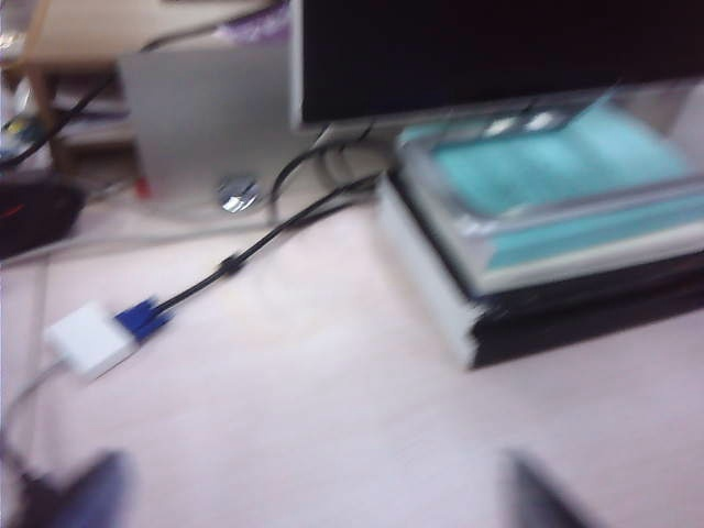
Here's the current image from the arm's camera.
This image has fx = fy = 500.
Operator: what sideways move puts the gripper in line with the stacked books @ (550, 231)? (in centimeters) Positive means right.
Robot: 15.8
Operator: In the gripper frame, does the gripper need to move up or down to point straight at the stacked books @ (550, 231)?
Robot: down
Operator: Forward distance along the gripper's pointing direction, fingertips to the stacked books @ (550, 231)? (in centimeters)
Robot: 30.2
